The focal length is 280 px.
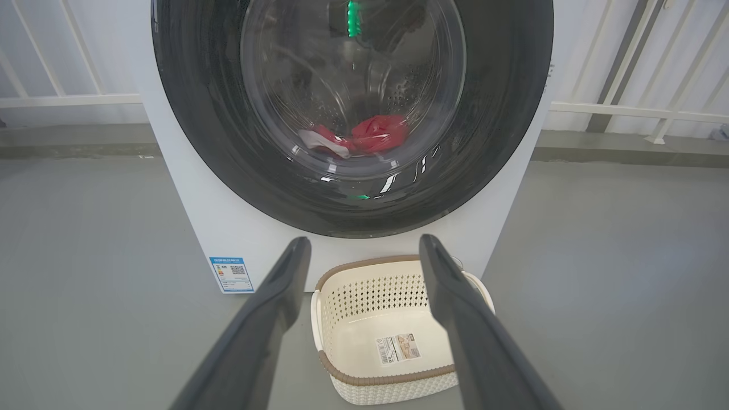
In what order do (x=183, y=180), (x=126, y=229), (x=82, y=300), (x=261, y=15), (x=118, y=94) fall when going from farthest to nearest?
1. (x=118, y=94)
2. (x=126, y=229)
3. (x=82, y=300)
4. (x=183, y=180)
5. (x=261, y=15)

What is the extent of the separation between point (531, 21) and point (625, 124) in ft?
5.741

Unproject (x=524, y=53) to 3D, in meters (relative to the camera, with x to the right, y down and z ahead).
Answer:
(0.192, -0.201, 0.326)

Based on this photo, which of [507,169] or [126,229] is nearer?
[507,169]

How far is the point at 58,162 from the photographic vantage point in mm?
1181

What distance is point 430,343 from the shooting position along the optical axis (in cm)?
57.3

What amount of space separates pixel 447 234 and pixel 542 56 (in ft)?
1.063

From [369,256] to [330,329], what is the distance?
0.557ft

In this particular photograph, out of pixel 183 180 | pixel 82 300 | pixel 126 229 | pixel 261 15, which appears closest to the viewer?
pixel 261 15

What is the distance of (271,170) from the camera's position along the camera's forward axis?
427mm

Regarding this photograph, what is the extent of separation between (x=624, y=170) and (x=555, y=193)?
20.65 inches

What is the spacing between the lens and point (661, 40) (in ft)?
3.875

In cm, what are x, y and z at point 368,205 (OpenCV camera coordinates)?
(0.6, -2.4, 45.5)

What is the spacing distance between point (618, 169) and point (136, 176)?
2126 mm

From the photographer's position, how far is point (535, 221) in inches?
36.73

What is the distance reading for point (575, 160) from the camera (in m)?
1.322

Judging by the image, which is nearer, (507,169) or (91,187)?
(507,169)

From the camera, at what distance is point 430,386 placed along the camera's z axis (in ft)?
1.402

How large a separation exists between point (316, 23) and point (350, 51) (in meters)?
0.061

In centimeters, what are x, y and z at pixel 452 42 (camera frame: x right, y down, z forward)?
(11.9, -24.4, 37.3)

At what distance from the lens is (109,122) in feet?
4.202

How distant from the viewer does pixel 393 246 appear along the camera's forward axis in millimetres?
567

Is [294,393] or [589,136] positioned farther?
[589,136]
